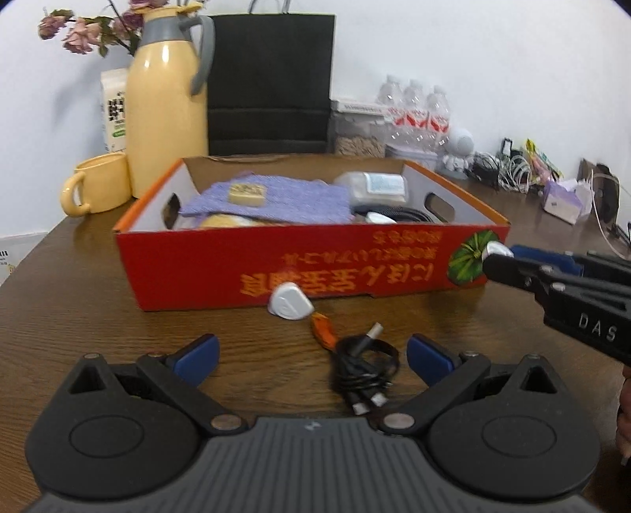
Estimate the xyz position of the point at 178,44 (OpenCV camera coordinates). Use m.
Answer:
(-0.200, -0.322, 0.310)

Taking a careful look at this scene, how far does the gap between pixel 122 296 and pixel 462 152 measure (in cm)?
76.2

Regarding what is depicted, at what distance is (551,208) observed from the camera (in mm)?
536

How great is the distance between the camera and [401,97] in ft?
1.971

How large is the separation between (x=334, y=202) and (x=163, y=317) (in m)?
0.181

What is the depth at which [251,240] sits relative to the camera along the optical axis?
18.7 cm

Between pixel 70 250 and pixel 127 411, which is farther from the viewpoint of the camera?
pixel 70 250

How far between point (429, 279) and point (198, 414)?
22.2 centimetres

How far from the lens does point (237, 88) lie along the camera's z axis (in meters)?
0.471

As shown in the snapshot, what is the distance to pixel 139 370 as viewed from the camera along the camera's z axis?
7.9cm

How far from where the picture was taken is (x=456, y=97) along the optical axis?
62.2 cm

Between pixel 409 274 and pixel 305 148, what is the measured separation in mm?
401

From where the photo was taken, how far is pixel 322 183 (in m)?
0.297

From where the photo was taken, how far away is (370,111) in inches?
19.10

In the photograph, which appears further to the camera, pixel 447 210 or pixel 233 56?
pixel 233 56

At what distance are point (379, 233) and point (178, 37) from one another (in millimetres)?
412

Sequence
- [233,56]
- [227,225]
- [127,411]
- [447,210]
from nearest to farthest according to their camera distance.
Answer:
1. [127,411]
2. [227,225]
3. [447,210]
4. [233,56]

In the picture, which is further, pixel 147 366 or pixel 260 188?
pixel 260 188

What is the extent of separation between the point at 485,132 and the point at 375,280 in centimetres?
74.3

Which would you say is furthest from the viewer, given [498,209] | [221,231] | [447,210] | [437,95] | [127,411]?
[437,95]

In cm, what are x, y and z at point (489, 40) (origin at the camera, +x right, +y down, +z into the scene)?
(48.5, -61.7, 52.6)

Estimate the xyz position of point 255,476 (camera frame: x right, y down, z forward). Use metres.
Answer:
(-0.011, 0.039, 0.043)

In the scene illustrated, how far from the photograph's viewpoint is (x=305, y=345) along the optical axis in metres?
0.196
